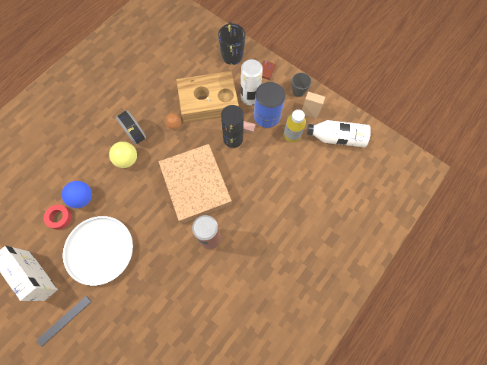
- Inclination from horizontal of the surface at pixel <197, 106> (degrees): 0
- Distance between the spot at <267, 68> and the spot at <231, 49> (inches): 5
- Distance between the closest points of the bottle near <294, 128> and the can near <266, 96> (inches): 1
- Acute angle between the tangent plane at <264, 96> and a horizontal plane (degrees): 0
